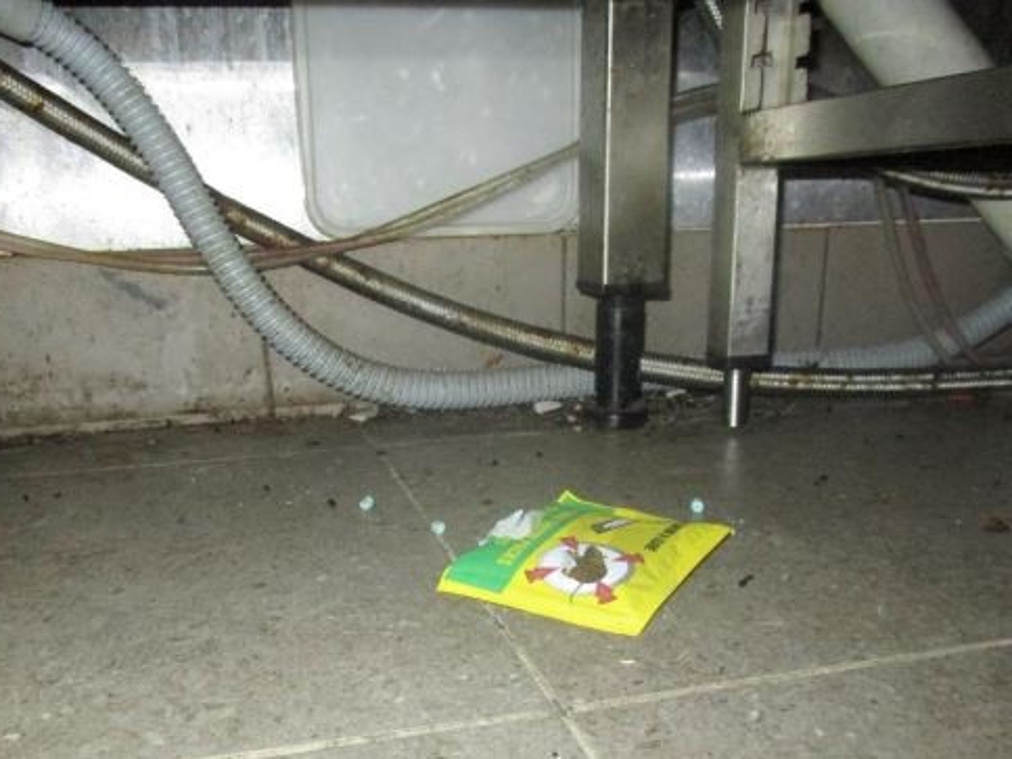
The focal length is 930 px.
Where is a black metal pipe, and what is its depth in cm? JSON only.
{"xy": [619, 360], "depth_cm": 58.9}
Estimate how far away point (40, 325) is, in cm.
60.1
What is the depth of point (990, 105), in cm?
37.6
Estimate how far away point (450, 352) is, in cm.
66.2
